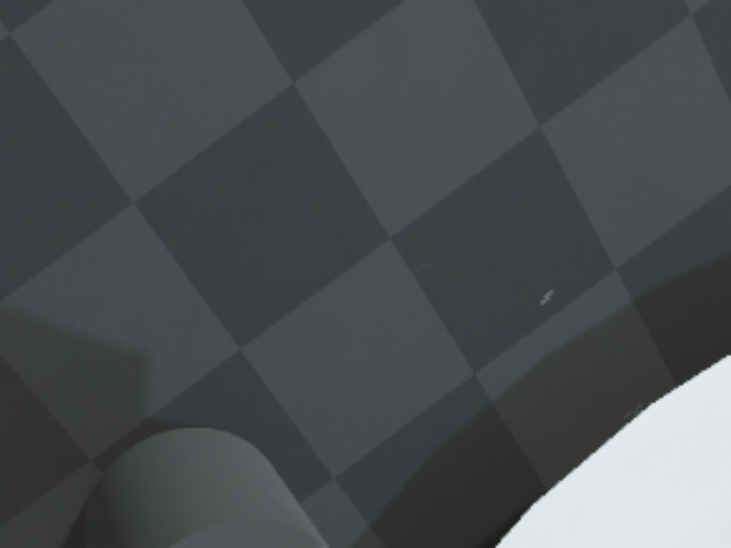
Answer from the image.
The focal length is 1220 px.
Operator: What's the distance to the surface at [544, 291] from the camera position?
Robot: 190 millimetres
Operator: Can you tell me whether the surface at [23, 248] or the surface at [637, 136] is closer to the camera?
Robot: the surface at [23, 248]
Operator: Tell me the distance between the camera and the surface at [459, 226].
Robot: 182 millimetres
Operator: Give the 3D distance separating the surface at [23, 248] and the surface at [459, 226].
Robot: 63 millimetres
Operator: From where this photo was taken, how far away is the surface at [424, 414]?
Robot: 189 millimetres
